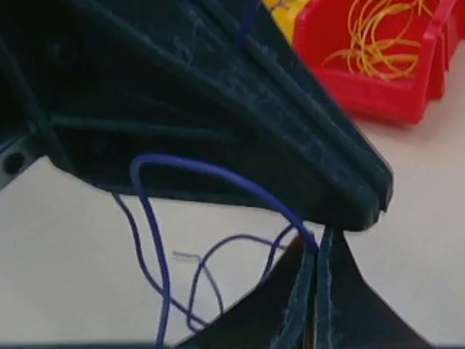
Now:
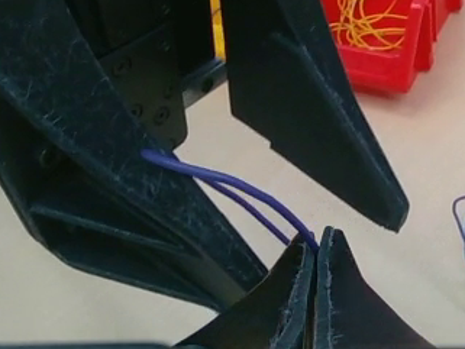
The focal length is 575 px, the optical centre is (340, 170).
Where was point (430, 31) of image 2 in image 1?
[443, 60]
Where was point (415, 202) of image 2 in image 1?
[426, 237]
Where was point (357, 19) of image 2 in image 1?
[367, 45]
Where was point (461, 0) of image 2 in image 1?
out of view
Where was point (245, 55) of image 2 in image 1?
moved
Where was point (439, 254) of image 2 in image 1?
[452, 293]
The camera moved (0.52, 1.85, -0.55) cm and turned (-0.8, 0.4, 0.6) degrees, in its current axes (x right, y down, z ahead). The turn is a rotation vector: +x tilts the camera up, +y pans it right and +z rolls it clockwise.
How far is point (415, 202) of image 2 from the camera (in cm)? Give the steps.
Same point in image 1: (426, 237)
Lens distortion: small
Corrected for the turn = (426, 237) rotated by (0.8, -0.4, -0.6) degrees = (422, 228)
Disparity in y = 228 - 202 = 26 px
Pixels from centre = 228 - 170 = 58 px
Depth = (focal length * move down - pixels from centre * move ahead) / disparity = (575 * 1.85 - 58 * (-0.55)) / 26 = (1063.75 - (-31.9)) / 26 = 1095.65 / 26 = 42.1 cm
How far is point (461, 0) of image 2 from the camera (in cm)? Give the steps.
Same point in image 1: out of view, so can't triangulate
Estimated depth ≈ 54.8 cm
